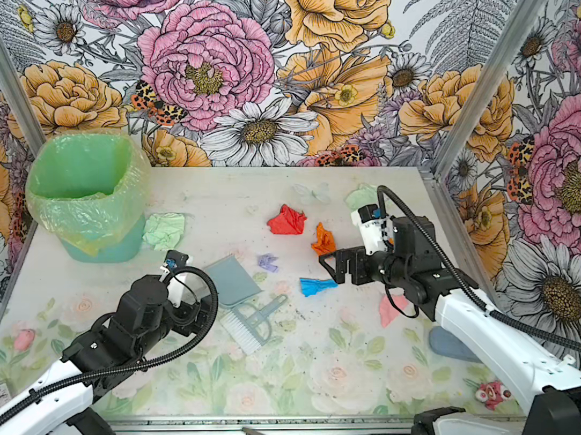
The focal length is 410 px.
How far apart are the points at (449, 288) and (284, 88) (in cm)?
66.1
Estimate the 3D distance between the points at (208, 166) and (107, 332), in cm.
74.0
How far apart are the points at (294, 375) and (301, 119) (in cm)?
66.4
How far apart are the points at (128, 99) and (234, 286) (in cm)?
56.0
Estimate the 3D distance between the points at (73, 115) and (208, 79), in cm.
38.9
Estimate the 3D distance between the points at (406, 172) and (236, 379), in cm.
81.6
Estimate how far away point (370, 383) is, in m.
0.845
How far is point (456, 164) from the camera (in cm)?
121.6
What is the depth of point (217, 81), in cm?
104.4
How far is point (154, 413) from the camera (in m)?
0.805
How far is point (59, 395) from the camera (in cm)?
50.7
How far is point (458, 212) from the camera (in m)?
1.200
